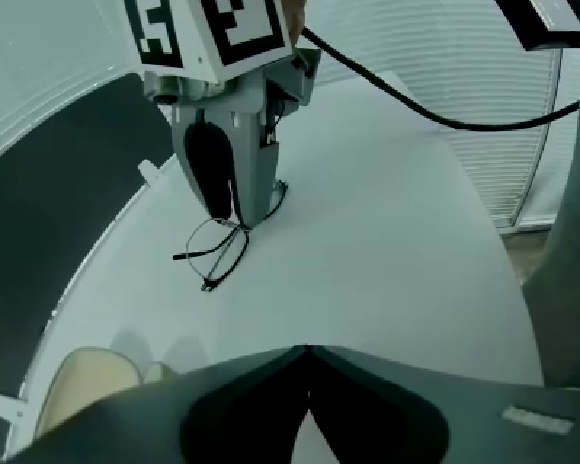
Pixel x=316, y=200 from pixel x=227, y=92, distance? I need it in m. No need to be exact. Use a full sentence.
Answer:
The vector from pixel x=316, y=200 to pixel x=227, y=92 has a length of 0.12 m.
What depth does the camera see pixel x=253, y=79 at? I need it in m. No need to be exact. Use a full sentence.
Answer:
In camera coordinates, pixel x=253, y=79 has a depth of 0.12 m.
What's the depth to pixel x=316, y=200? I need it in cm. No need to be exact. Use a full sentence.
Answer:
The distance between the lens and pixel x=316, y=200 is 21 cm.
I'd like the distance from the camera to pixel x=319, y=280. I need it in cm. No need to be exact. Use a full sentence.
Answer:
The depth of pixel x=319, y=280 is 15 cm.
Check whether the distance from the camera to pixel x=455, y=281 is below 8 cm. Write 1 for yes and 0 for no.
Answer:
0
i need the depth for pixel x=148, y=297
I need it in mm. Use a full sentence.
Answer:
Pixel x=148, y=297 has a depth from the camera of 214 mm.
